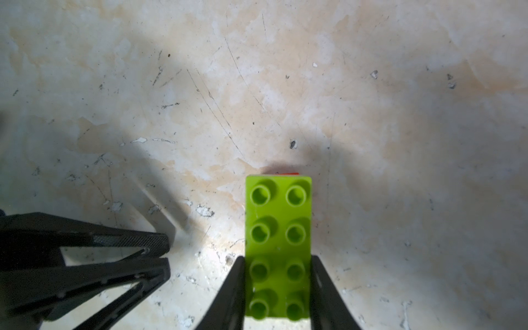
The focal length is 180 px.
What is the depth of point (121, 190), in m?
0.154
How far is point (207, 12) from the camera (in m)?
0.159
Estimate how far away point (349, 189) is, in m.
0.135
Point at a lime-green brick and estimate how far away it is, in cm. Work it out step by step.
Pixel: (277, 195)
Edges: (245, 247), (310, 248)
Size in the image = √((310 − 245)² + (248 − 247)²) = 65 px
True size ≈ 3.0 cm
Distance from the camera = focal length × true size / size in the image = 180 × 3.0 / 65 = 8.3 cm
